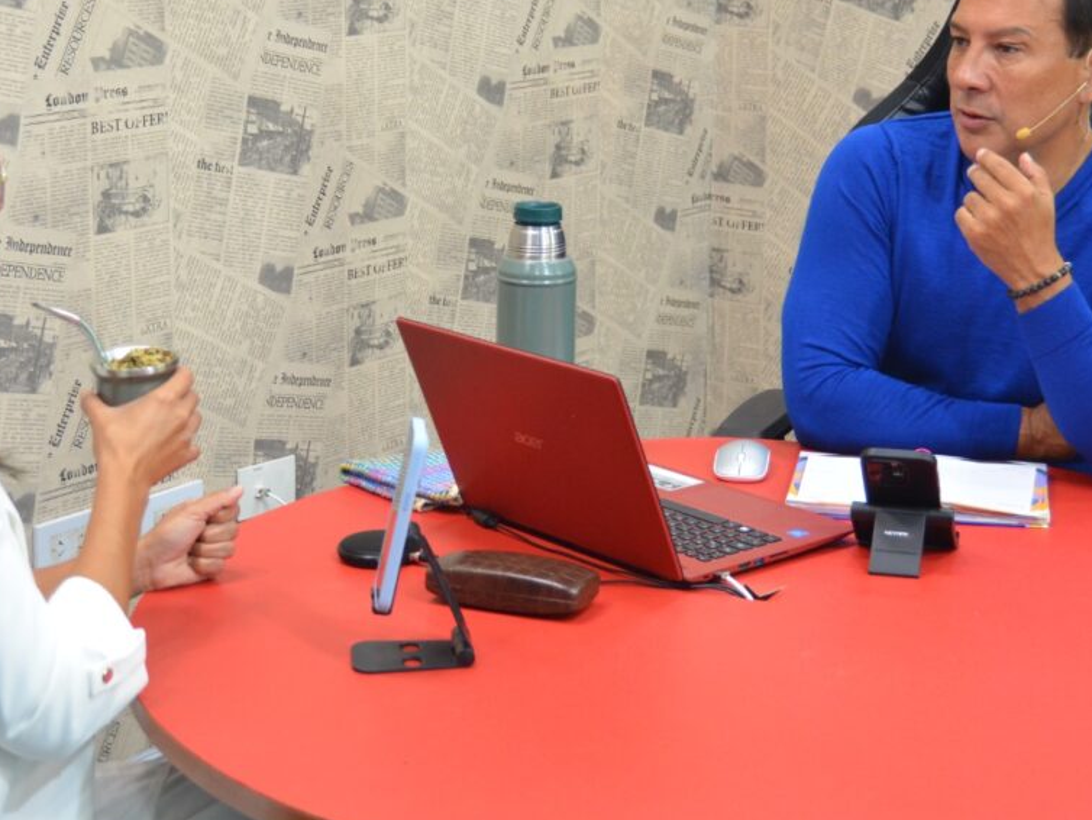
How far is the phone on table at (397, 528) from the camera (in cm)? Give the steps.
Opposite edges: (423, 418), (378, 614)
Physical span parallel to the image plane ≈ 18.3 cm
Apparent span = sqrt((423 - 378)^2 + (614 - 418)^2) = 201 px
Focal length ≈ 1790 px
Distance from the camera = focal length * physical span / apparent span = 1790 * 18.3 / 201 = 163.0 cm
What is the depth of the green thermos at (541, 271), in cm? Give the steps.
Opposite edges: (539, 199), (535, 354)
Physical span parallel to the image plane ≈ 21.1 cm
Apparent span = sqrt((539 - 535)^2 + (354 - 199)^2) = 155 px
Distance from the camera = focal length * physical span / apparent span = 1790 * 21.1 / 155 = 243.7 cm
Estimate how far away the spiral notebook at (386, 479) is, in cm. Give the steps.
Opposite edges: (343, 481), (452, 473)
Physical span parallel to the image plane ≈ 12.9 cm
Apparent span = sqrt((452 - 343)^2 + (481 - 473)^2) = 109 px
Distance from the camera = focal length * physical span / apparent span = 1790 * 12.9 / 109 = 211.8 cm
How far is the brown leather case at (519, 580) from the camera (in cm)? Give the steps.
Opposite edges: (442, 576), (599, 591)
Physical span parallel to the image plane ≈ 15.2 cm
Apparent span = sqrt((599 - 442)^2 + (591 - 576)^2) = 158 px
Distance from the camera = focal length * physical span / apparent span = 1790 * 15.2 / 158 = 172.2 cm
